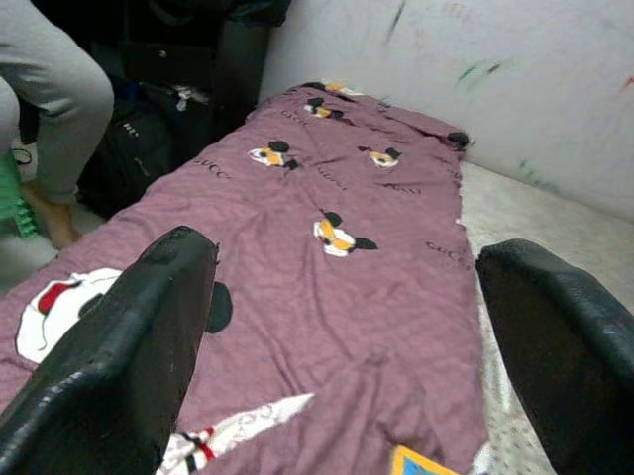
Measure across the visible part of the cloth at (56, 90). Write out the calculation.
Physical size ≈ 38.2 cm
Opposite edges: (56, 28), (56, 201)
Apparent size = 201 - 28 = 173 px
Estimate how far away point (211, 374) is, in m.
0.438
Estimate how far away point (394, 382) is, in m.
0.436
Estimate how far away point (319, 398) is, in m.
0.400
